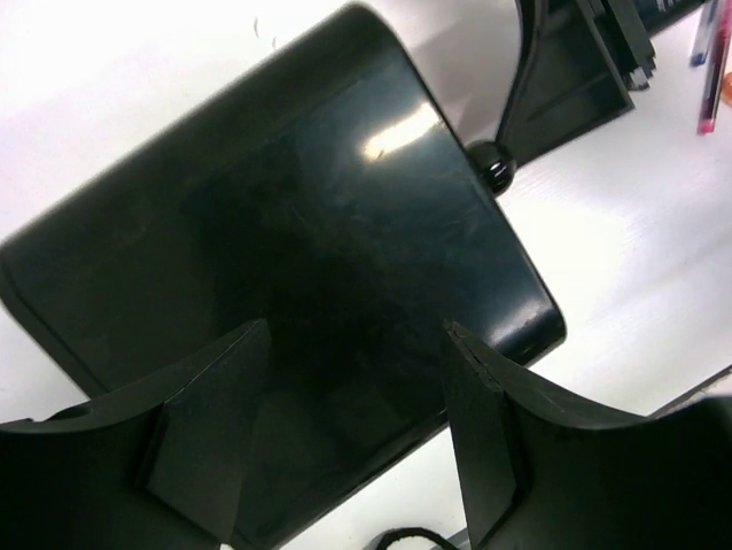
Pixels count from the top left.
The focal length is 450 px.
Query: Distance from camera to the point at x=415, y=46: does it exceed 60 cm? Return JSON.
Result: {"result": false}
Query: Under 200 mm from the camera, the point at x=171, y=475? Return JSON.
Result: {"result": true}
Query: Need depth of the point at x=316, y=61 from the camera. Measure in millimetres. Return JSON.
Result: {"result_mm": 182}
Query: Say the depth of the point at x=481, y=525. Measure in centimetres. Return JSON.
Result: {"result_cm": 9.7}
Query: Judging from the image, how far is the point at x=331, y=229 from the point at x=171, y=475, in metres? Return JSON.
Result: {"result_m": 0.123}
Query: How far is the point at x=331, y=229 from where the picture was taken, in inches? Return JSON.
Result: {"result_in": 7.4}
